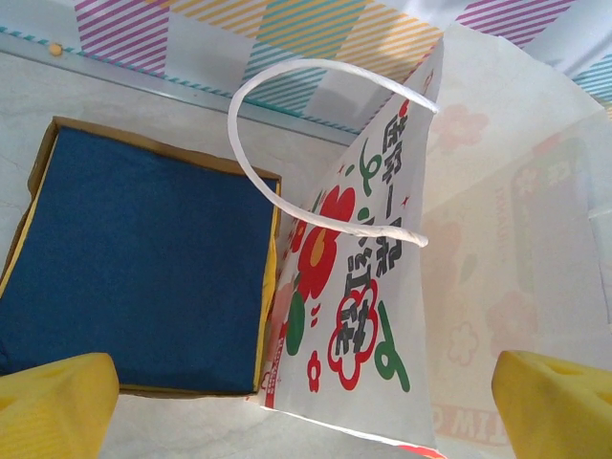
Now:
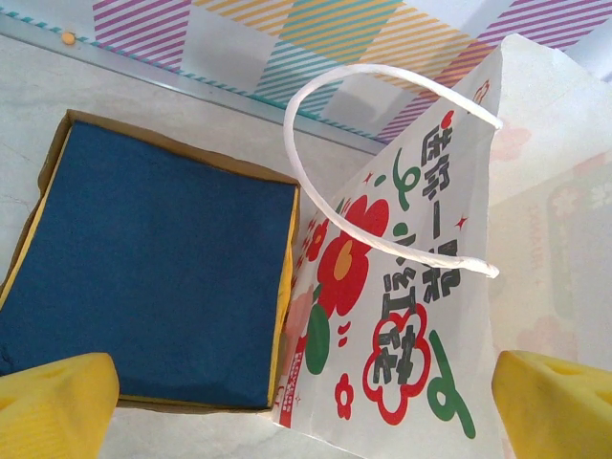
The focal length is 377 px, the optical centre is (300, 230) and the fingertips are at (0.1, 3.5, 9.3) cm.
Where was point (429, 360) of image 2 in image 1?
[377, 328]
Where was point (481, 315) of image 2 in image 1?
[415, 280]
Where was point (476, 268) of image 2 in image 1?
[410, 238]
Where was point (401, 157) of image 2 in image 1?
[366, 146]
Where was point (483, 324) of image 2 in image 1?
[416, 288]
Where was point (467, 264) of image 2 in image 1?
[403, 235]
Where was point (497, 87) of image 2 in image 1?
[439, 75]
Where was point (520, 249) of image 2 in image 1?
[488, 229]
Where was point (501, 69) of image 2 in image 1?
[442, 58]
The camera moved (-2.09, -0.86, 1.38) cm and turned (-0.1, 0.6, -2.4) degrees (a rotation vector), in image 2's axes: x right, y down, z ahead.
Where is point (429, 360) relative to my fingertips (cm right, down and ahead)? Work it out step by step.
Match in image 1: (377, 328)
Lens distortion: small
Corrected for the turn = (377, 328) rotated by (0.1, -0.6, 2.4) degrees = (369, 330)
Shift in x = 369 − 429 = -60 px
Pixels from centre = 369 − 300 = 69 px
Depth = (focal length × move right − pixels from centre × move ahead) / shift = (377 × (-2.09) − 69 × 1.38) / (-60) = (-787.93 − 95.22) / (-60) = -883.15 / (-60) = 14.7 cm
Right of the camera = (x − centre x) × depth / focal length = (429 − 300) × 14.7 / 377 = 5.0 cm
Down from the camera = (y − centre y) × depth / focal length = (360 − 230) × 14.7 / 377 = 5.1 cm
From the fingertips = (right, down, depth) − fingertips = (5.0, 5.1, 14.7) − (0.1, 3.5, 9.3) = (4.9, 1.6, 5.4) cm
Is that point where the fingertips would close? no
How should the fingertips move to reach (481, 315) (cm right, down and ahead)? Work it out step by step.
Match in image 1: (415, 280)
Lens distortion: small
Corrected for the turn = (415, 280) rotated by (0.1, -0.6, 2.4) degrees = (409, 284)
Shift in x = 409 − 481 = -72 px
Pixels from centre = 409 − 300 = 109 px
Depth = (focal length × move right − pixels from centre × move ahead) / shift = (377 × (-2.09) − 109 × 1.38) / (-72) = (-787.93 − 150.42) / (-72) = -938.35 / (-72) = 13.0 cm
Right of the camera = (x − centre x) × depth / focal length = (481 − 300) × 13.0 / 377 = 6.2 cm
Down from the camera = (y − centre y) × depth / focal length = (315 − 230) × 13.0 / 377 = 2.9 cm
From the fingertips = (right, down, depth) − fingertips = (6.2, 2.9, 13.0) − (0.1, 3.5, 9.3) = (6.1, -0.6, 3.7) cm
Is that point where the fingertips would close? no
